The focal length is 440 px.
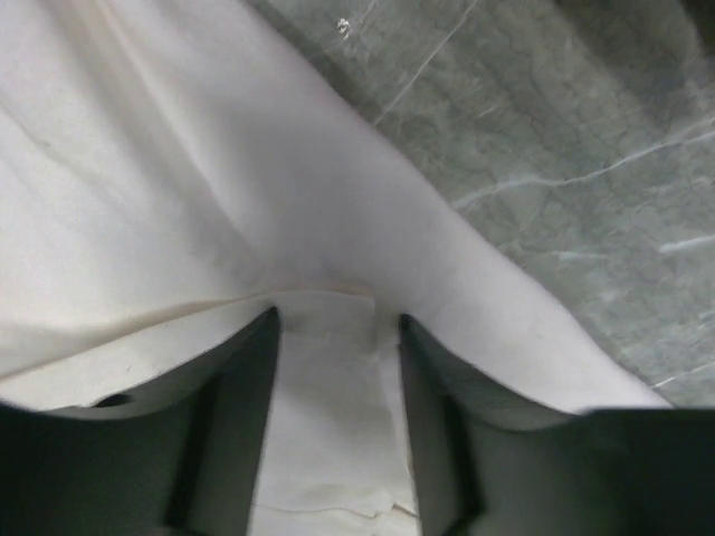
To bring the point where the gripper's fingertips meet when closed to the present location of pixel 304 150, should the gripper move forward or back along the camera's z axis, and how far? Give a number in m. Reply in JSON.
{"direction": "back", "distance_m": 0.022}

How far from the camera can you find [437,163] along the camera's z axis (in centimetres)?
14.4

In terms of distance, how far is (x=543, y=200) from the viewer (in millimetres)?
156

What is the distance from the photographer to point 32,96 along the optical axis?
0.11m

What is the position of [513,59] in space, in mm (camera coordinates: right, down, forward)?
(48, -64, 132)

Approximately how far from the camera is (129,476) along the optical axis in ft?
0.18

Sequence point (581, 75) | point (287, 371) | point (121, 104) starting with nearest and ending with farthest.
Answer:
1. point (121, 104)
2. point (581, 75)
3. point (287, 371)

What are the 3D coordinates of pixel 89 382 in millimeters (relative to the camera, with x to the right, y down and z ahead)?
(-93, 39, 151)

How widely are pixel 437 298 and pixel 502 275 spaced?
24mm

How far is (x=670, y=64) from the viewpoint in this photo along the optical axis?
0.458 feet

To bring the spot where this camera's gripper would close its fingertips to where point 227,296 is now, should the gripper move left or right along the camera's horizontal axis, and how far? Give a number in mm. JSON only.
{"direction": "left", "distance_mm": 37}

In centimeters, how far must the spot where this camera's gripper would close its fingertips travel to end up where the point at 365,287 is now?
1.5

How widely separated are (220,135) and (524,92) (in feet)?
0.31

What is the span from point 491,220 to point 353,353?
0.229ft

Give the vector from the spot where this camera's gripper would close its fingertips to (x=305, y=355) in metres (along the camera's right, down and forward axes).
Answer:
(-0.013, 0.014, 0.012)

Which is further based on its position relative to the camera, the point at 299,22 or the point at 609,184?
the point at 609,184

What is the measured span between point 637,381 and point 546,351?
6.4 centimetres

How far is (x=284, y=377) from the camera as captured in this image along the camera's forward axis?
0.533 feet

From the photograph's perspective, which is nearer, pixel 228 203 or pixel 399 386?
pixel 228 203

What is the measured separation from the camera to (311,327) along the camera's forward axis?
155 mm

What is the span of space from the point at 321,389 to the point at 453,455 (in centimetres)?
10.7

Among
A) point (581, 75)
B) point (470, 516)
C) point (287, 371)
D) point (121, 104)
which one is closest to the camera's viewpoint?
point (470, 516)

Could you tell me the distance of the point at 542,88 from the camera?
0.14 metres

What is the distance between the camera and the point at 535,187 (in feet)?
0.50

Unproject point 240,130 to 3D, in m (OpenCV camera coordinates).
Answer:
(-0.032, -0.039, 0.120)

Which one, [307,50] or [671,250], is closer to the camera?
[307,50]

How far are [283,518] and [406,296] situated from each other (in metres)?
0.12
